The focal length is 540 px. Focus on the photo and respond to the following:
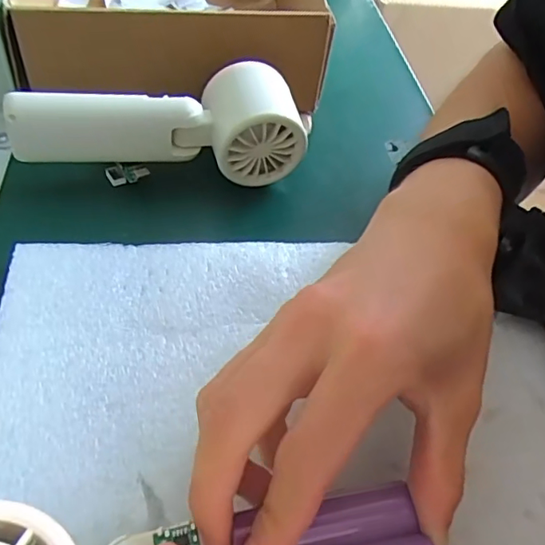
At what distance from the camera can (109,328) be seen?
0.247m

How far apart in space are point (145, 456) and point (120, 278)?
0.091m

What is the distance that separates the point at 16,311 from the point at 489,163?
227 mm

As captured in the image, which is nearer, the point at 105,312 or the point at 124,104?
the point at 105,312

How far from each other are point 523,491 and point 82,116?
273 mm

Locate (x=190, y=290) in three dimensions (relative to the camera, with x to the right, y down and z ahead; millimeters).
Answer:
(-41, 9, 265)

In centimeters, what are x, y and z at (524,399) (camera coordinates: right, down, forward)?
(10.9, 5.5, 23.7)

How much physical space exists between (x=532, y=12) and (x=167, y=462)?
0.992ft

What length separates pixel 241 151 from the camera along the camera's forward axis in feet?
1.006

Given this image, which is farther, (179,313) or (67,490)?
(179,313)

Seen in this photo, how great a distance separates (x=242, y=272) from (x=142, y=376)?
0.074m

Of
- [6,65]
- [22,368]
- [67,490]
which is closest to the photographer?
[67,490]

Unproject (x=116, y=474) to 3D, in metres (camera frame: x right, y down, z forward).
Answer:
(-0.061, 0.078, 0.207)

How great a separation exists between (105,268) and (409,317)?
16.2 centimetres

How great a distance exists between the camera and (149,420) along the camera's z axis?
0.222 metres

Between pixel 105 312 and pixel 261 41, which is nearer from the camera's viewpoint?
pixel 105 312

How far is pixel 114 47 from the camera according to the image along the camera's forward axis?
335 millimetres

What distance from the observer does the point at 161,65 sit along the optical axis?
1.164 ft

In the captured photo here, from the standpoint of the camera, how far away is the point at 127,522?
196mm

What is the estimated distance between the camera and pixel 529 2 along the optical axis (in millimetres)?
306

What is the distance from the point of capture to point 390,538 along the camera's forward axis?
7.16 inches

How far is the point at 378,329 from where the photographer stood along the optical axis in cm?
15.9

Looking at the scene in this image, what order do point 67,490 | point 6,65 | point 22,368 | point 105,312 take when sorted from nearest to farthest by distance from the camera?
point 67,490 → point 22,368 → point 105,312 → point 6,65
